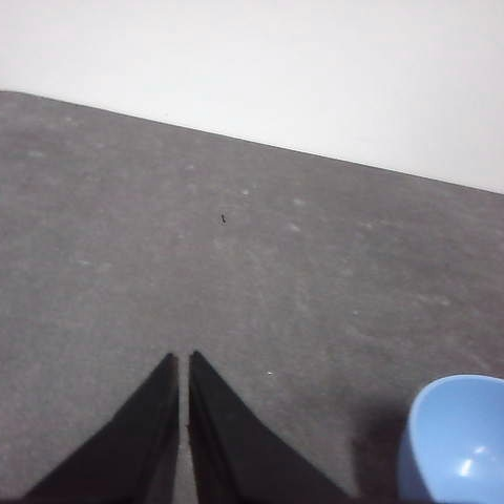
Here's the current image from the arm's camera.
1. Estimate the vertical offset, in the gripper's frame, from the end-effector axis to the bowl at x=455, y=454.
The up/down offset of the bowl at x=455, y=454 from the tool axis, in gripper coordinates, is 125 millimetres down.
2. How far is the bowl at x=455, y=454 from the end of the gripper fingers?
The gap from the gripper tips to the bowl is around 219 millimetres.
